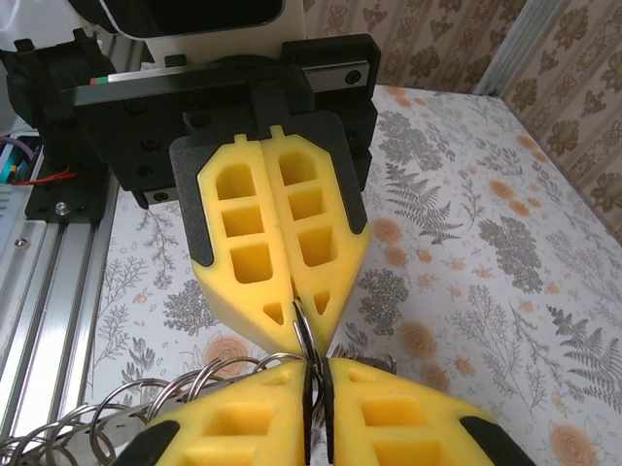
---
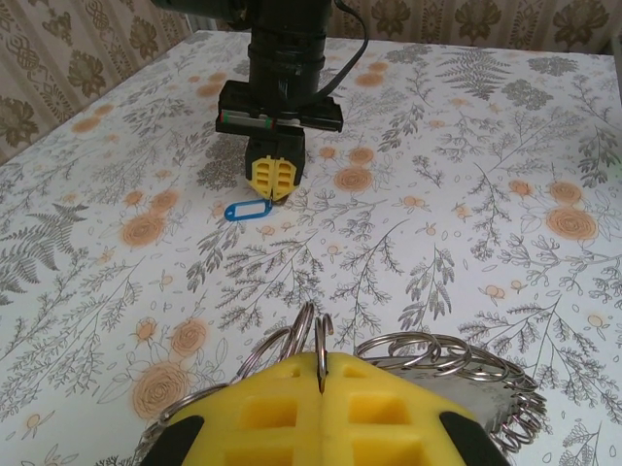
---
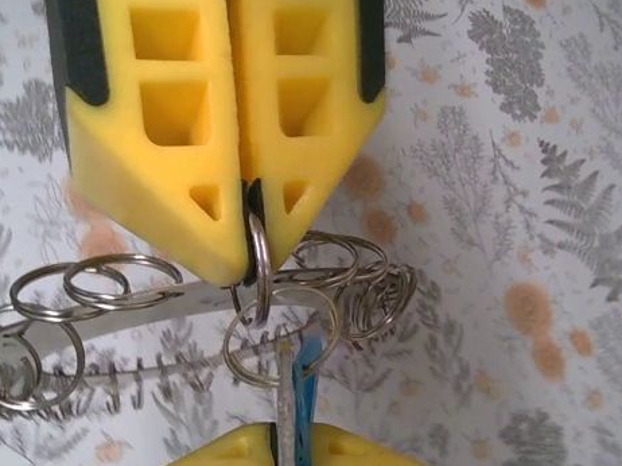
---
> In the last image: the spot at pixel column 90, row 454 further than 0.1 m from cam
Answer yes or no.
yes
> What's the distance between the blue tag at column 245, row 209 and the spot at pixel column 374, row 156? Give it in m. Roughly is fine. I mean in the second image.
0.15 m
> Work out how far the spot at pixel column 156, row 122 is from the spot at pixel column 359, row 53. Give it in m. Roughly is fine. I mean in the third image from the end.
0.07 m
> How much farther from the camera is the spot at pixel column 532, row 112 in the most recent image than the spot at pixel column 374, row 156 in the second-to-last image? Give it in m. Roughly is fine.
0.08 m
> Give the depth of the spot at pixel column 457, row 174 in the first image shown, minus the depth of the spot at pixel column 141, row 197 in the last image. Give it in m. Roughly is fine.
0.51 m
